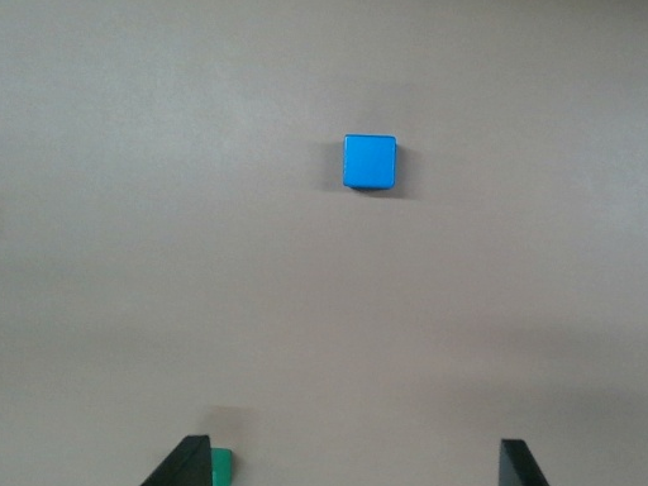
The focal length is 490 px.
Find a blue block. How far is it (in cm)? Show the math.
Pixel: (368, 160)
Endpoints: (343, 162), (395, 162)
Span in the image = 395 − 343 = 52 px
True span ≈ 5.1 cm
Depth = focal length × true span ÷ span in the image = 490 × 5.1 ÷ 52 = 48.1 cm
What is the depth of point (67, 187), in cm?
53.0
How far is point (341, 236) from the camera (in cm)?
54.0
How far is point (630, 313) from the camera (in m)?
0.555
